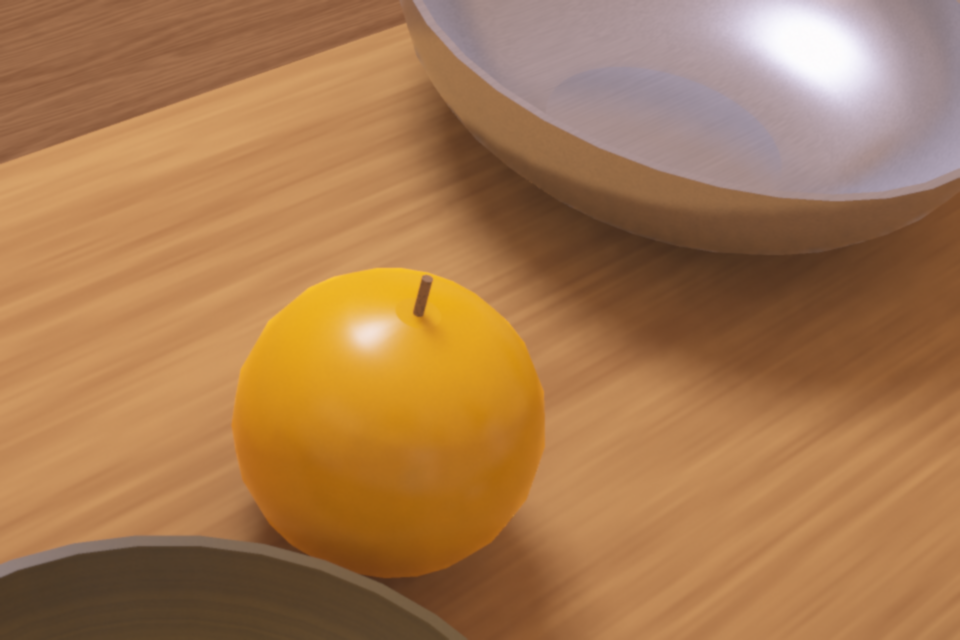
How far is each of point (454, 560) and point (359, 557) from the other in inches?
0.91

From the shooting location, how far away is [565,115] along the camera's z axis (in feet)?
2.037

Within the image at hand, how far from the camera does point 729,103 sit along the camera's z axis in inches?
25.55

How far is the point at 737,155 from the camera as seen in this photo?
0.625m

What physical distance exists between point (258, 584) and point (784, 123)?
0.992 feet

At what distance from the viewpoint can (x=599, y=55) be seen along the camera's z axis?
653 mm

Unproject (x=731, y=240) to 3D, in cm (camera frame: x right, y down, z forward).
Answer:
(7.0, -2.2, 53.9)

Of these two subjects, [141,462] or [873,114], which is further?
[873,114]

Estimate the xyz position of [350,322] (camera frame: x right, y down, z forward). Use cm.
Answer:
(-2.8, 0.1, 42.5)

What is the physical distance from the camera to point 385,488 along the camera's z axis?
416mm

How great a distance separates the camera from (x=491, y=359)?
1.406 feet

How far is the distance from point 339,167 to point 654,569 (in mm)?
169

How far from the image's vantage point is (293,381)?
421 mm

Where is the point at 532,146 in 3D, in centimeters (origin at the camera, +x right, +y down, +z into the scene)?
(1.4, -4.8, 53.3)

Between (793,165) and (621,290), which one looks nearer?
(621,290)

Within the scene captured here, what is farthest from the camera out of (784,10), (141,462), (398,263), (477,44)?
(784,10)

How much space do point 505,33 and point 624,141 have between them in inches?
2.26

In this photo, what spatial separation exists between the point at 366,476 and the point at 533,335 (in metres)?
0.133

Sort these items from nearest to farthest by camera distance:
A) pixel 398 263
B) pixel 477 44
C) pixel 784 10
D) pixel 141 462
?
pixel 141 462 < pixel 398 263 < pixel 477 44 < pixel 784 10

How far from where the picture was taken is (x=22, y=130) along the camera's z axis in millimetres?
1945

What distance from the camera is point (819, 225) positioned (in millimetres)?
532

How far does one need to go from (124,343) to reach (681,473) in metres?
0.149

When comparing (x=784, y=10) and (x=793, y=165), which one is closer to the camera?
(x=793, y=165)
